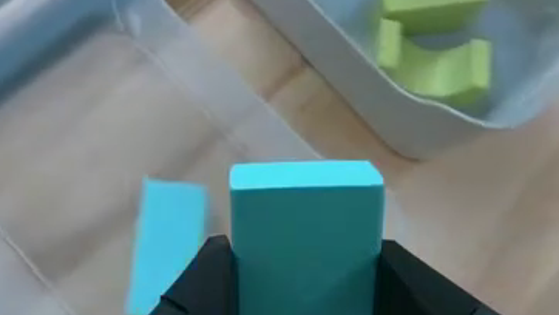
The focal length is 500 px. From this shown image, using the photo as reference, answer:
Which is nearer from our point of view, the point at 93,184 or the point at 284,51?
the point at 93,184

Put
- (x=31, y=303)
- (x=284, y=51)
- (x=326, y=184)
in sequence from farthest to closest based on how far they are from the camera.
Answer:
(x=284, y=51)
(x=31, y=303)
(x=326, y=184)

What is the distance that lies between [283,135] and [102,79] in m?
0.100

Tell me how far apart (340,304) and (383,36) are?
0.622 feet

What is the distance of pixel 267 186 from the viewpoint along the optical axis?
3.65 inches

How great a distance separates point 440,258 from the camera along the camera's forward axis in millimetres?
260

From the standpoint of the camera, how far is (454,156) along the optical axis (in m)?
0.281

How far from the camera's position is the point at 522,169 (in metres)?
0.284

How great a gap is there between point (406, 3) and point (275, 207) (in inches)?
8.17

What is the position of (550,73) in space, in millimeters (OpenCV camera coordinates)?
(133, -41, 248)

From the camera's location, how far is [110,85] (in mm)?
266

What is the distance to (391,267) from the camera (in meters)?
0.092

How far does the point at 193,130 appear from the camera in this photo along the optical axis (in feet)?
0.856

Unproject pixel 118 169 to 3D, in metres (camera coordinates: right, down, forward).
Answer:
(-0.082, 0.006, 0.254)

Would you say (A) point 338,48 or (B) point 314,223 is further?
(A) point 338,48

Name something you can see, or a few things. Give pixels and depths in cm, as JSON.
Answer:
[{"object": "light blue block", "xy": [303, 287], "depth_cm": 9.7}]

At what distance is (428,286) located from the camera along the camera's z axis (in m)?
0.082
